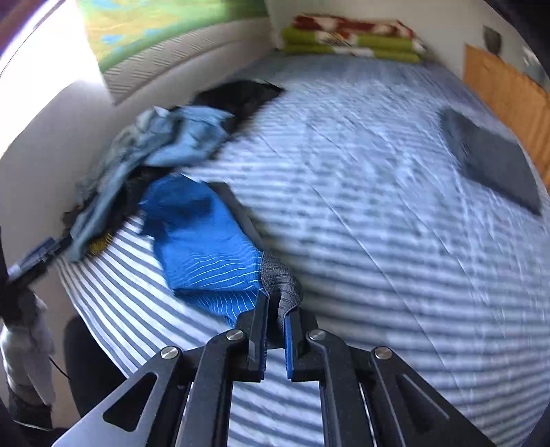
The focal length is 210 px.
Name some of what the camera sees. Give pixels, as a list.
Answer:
- blue garment (203,241)

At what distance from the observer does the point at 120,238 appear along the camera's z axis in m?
0.363

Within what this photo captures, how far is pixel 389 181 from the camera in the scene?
28.1cm

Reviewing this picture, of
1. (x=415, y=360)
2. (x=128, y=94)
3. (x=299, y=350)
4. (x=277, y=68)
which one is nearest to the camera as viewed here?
(x=299, y=350)

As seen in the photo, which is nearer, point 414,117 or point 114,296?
point 114,296

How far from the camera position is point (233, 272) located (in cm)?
16.1

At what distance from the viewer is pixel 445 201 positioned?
0.238m

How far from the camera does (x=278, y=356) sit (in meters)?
0.198

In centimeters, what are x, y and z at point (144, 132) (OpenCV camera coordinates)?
(-35.4, -28.5, 44.4)

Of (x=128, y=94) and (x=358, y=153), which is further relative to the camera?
(x=128, y=94)

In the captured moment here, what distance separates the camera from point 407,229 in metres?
0.236

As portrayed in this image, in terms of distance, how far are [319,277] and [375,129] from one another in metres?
0.326

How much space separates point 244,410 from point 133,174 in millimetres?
483

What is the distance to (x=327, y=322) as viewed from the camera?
207 millimetres

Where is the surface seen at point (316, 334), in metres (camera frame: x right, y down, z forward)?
(0.016, 0.038, 0.076)

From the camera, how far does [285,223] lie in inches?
11.25

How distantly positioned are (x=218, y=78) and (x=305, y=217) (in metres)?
1.084

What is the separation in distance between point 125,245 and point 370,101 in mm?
661
